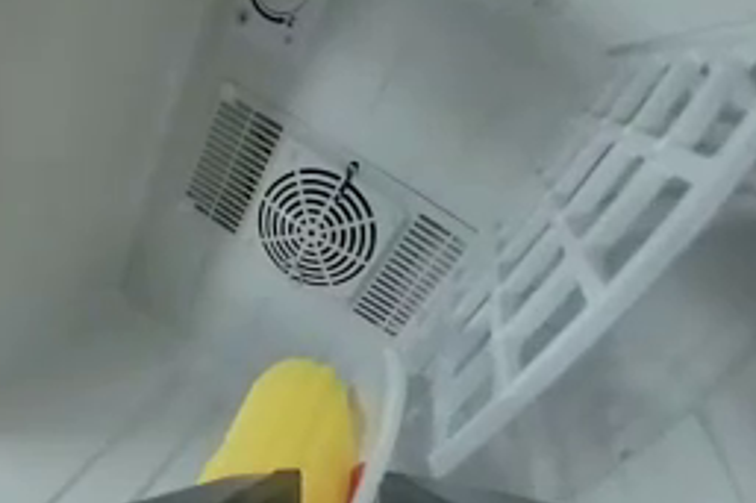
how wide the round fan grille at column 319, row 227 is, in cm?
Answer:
About 7.7 cm across.
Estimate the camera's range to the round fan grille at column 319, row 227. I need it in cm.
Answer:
Somewhere near 28.3 cm.
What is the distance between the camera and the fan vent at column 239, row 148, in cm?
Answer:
The camera is 28.3 cm from the fan vent at column 239, row 148.
